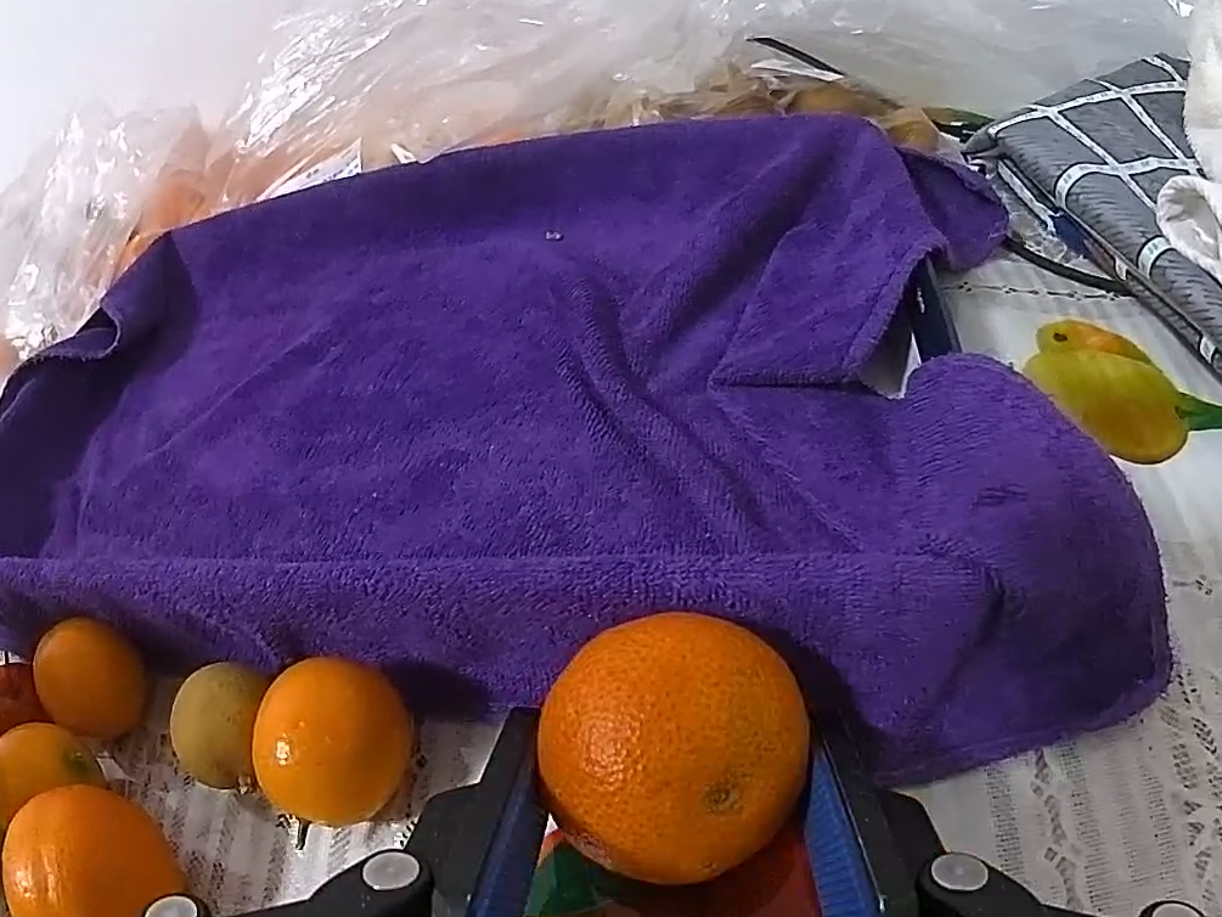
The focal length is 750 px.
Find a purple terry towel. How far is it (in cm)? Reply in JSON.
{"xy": [465, 440], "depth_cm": 19.5}
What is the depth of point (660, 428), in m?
0.181
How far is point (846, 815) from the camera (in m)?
0.084
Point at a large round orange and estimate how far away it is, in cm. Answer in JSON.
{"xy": [675, 764], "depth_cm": 9.3}
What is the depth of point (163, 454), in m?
0.216
